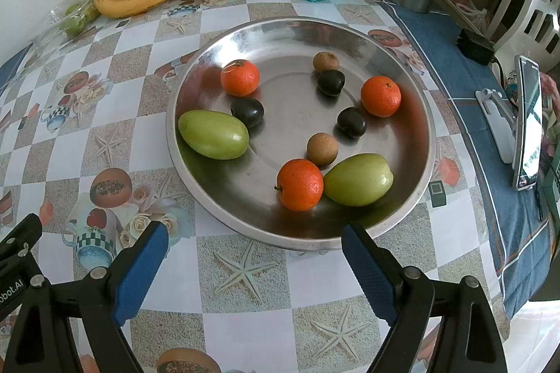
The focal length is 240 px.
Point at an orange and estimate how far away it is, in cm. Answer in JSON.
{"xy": [300, 178], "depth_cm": 15.6}
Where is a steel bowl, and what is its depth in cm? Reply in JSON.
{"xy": [235, 190], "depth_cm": 18.4}
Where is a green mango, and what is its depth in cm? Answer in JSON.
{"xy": [362, 178], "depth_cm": 15.3}
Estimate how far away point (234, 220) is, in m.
0.148
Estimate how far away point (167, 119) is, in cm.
18.4
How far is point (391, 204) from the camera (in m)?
0.154
